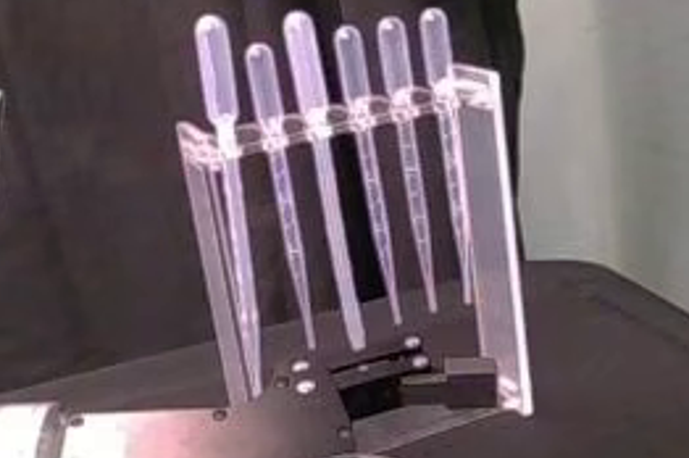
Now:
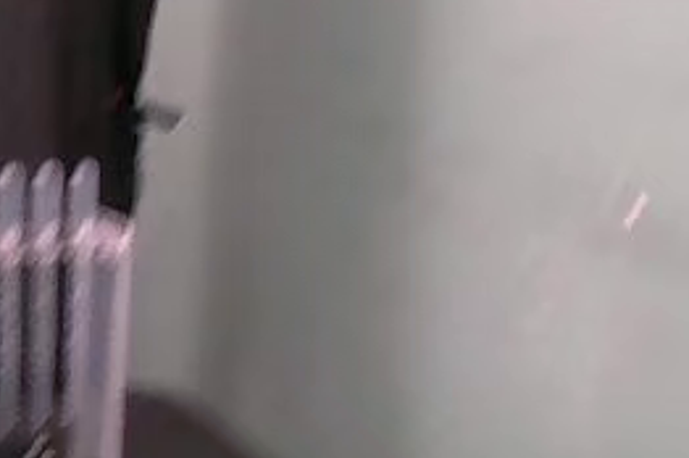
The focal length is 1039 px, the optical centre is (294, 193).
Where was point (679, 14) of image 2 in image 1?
out of view
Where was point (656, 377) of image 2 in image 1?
out of view
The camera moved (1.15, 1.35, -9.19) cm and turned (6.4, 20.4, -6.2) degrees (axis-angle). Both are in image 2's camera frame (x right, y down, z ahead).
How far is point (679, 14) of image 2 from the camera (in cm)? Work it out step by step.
In image 1: out of view, so can't triangulate
Estimated depth ≈ 78.0 cm
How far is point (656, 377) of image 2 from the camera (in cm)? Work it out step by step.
In image 1: out of view, so can't triangulate
Estimated depth ≈ 85.9 cm
